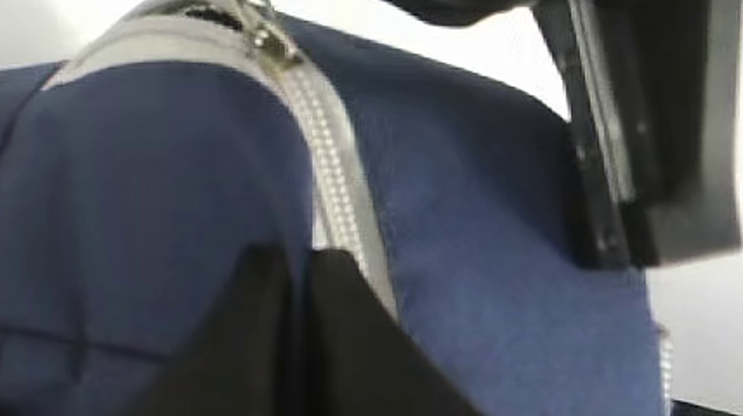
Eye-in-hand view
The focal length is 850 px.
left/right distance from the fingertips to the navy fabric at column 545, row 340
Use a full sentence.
Centering the tool tip on the navy fabric at column 545, row 340 calls for a sideways translation of 1.6 in right.

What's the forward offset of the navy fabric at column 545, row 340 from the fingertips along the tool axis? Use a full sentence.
Measured along the approach axis, the fingertips are short of the navy fabric at column 545, row 340 by 0.8 in.

